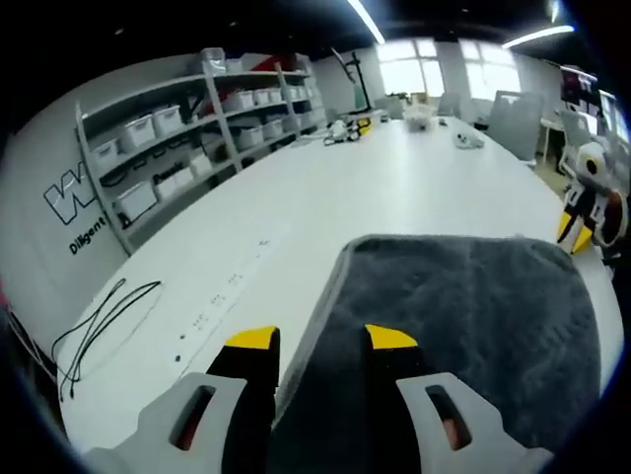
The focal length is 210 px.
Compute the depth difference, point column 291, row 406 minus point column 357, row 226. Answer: -7.8 in
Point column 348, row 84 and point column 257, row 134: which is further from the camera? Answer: Point column 348, row 84
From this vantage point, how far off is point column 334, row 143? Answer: 37.3 in
